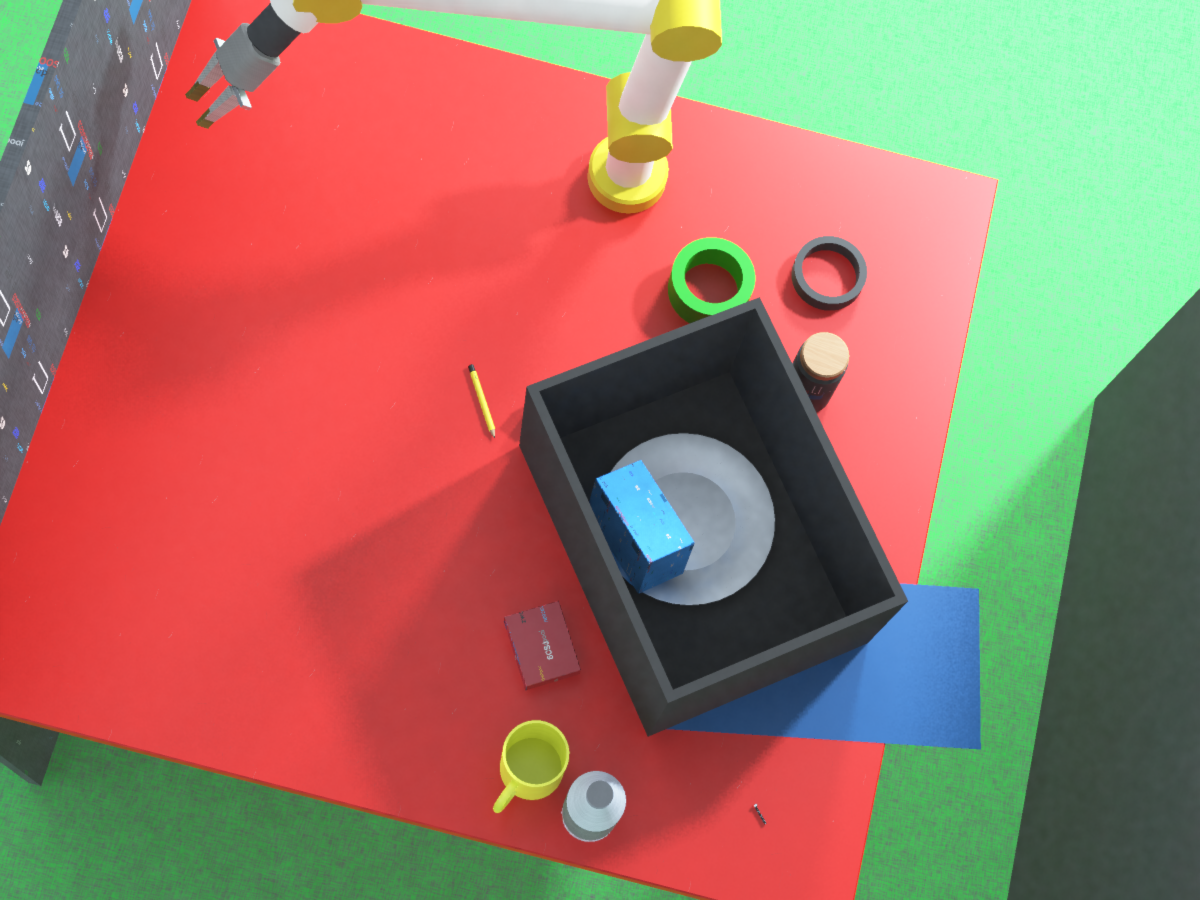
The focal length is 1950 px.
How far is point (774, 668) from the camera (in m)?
2.26
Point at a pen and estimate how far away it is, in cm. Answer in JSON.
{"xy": [482, 399], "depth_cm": 246.6}
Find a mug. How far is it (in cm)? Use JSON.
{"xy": [532, 762], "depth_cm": 233.2}
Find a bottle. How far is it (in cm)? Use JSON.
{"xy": [593, 806], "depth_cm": 216.8}
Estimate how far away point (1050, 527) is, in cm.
317.0
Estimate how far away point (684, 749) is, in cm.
235.6
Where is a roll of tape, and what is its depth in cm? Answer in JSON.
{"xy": [715, 256], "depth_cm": 253.3}
